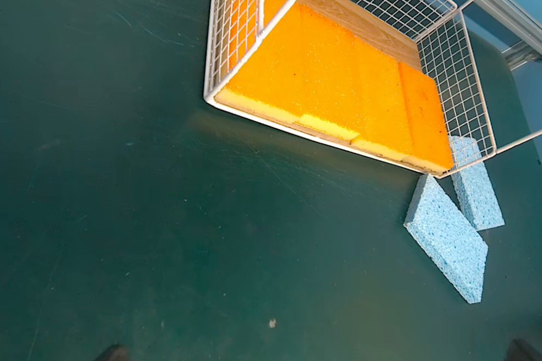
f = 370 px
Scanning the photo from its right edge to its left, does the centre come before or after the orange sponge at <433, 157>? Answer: after
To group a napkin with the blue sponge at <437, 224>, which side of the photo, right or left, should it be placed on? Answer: right
